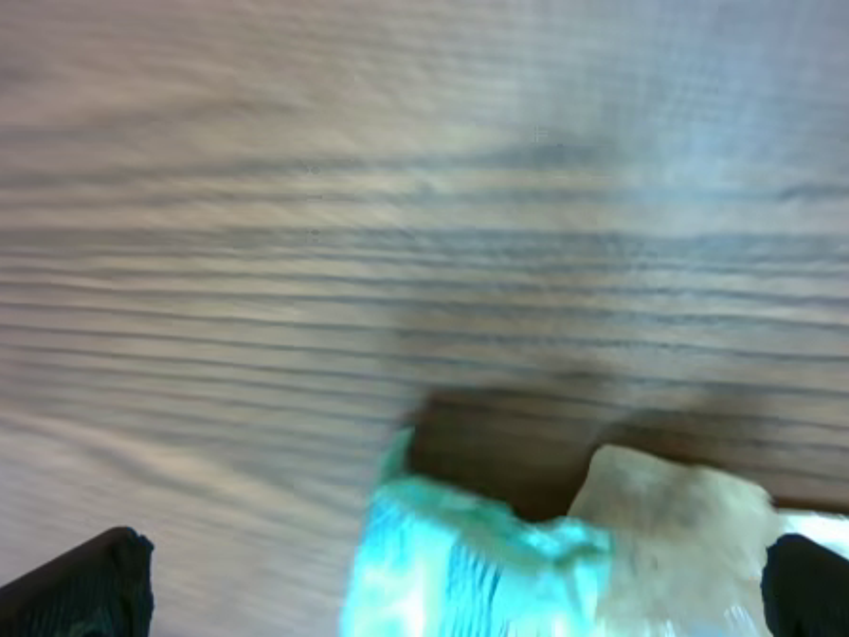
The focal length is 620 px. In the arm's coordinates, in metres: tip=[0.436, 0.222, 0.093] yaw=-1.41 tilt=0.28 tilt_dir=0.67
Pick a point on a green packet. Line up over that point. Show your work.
Green packet: pixel (478, 584)
Where the gripper would land: (515, 395)
Gap right in the picture ≈ -0.005 m
Gap up in the picture ≈ -0.039 m
Picture right, in the arm's axes = (cos(yaw), sin(yaw)) = (cos(-1.41), sin(-1.41)) = (0.160, -0.987)
Picture up, in the arm's axes = (-sin(yaw), cos(yaw)) = (0.987, 0.160)
Move = gap right × picture right + gap up × picture up = -0.005 × (0.160, -0.987) + (-0.039) × (0.987, 0.160) = (-0.039, -0.001) m
Goal = tip + move = (0.436, 0.222) + (-0.039, -0.001) = (0.397, 0.221) m
Length of the move = √((-0.039)² + (-0.001)²) = 0.039 m
Lined up already (within 0.02 m)? 0.039 ≥ 0.02, so no
